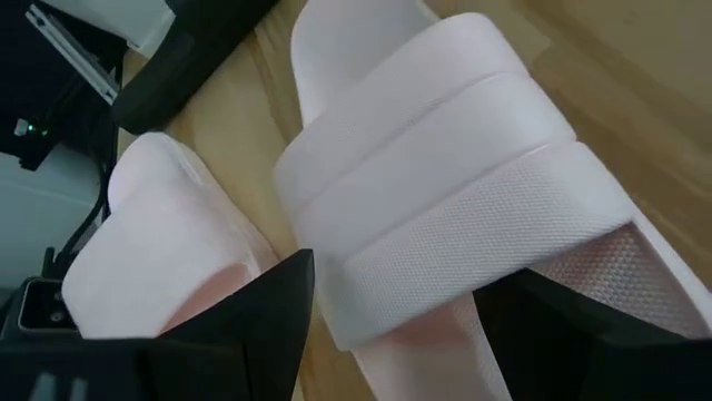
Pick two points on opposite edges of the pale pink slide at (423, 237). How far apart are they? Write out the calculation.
Physical span ≈ 9.3 cm
Edges: (325, 317), (566, 122)
Span in pixels = √((566 − 325)² + (317 − 122)²) = 310 px
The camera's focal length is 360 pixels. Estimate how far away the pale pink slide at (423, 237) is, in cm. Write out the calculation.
Depth = focal length × physical span ÷ span in pixels = 360 × 9.3 ÷ 310 = 10.8 cm
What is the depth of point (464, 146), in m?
0.098
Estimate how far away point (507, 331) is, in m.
0.084
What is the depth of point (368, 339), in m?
0.108
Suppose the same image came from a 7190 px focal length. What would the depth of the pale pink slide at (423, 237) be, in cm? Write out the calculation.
Depth = focal length × physical span ÷ span in pixels = 7190 × 9.3 ÷ 310 = 215.7 cm
